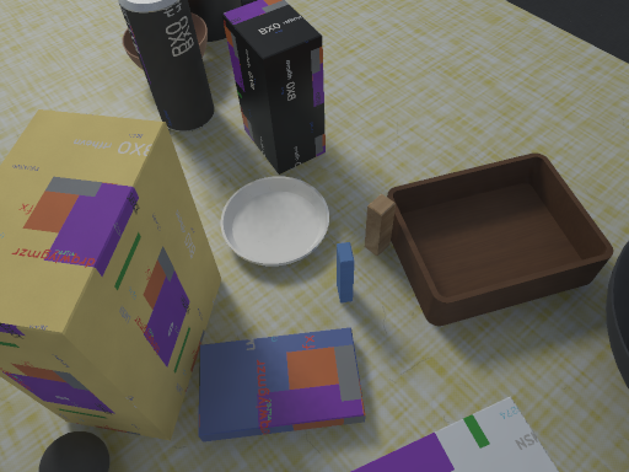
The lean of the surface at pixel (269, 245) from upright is 90 deg.
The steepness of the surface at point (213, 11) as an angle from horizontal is 86 deg.
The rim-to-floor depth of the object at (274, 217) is 1.1 cm.
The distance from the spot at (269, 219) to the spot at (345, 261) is 11.3 cm.
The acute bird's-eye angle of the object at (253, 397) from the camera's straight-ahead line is 87 deg.
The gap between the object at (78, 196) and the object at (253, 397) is 0.4 cm.
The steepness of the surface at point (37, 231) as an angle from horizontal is 0 deg.
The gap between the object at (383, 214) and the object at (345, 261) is 3.3 cm.
